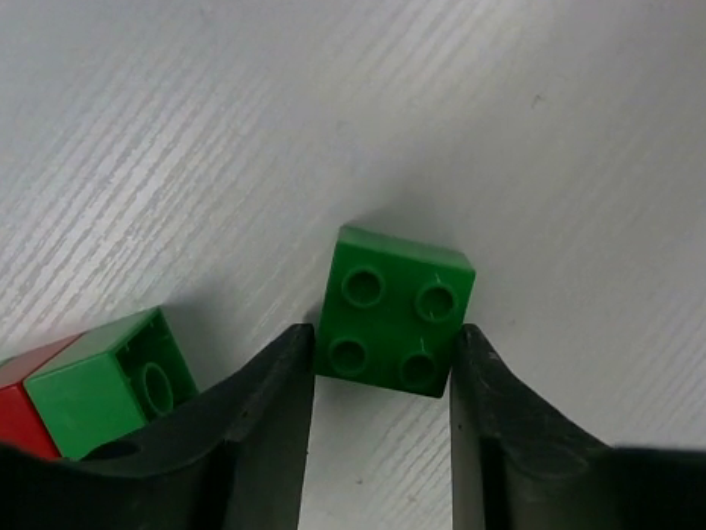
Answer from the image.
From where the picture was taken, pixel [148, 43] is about 133 mm away.
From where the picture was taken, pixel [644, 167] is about 138 mm away.
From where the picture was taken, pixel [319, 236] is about 142 mm away.
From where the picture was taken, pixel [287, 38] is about 132 mm away.
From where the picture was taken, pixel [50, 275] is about 146 mm away.
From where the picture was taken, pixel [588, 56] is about 132 mm away.
